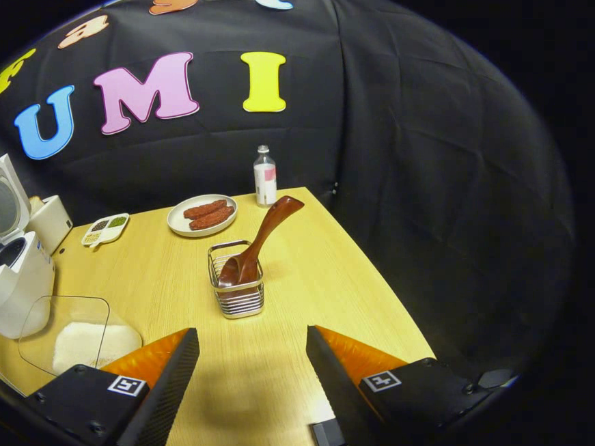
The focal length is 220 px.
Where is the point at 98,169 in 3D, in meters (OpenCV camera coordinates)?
(-0.693, -0.245, 0.517)

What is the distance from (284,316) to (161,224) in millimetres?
473

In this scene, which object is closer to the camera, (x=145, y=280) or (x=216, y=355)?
(x=216, y=355)

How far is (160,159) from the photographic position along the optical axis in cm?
63.0

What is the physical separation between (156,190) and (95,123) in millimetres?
400

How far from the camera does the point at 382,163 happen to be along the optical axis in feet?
2.614

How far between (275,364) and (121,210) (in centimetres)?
82.4

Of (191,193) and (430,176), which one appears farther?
(191,193)

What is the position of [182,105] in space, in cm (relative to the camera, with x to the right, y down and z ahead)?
(-35.2, -46.1, 56.0)

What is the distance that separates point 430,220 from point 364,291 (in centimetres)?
50.2

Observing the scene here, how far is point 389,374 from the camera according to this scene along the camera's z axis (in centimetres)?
6.7

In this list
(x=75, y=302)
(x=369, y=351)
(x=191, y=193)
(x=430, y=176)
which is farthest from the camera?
(x=191, y=193)

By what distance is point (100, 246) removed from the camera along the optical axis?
0.438m

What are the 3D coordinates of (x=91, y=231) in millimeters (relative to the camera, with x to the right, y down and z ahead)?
(-654, 20, 474)

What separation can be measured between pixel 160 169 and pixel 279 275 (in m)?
0.612

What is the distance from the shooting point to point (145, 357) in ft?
0.238

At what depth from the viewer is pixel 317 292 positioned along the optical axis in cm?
37.1

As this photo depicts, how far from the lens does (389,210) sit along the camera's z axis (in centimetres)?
83.6

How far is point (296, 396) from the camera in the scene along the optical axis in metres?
0.201

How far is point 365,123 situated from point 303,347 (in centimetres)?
88.3

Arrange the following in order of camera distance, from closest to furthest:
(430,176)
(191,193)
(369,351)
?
(369,351), (430,176), (191,193)

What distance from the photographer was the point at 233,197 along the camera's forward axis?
702 mm

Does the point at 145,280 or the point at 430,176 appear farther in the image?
the point at 430,176
